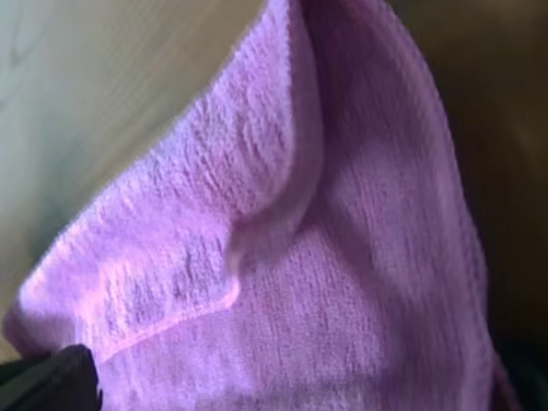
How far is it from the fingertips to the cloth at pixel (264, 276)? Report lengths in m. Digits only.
0.043
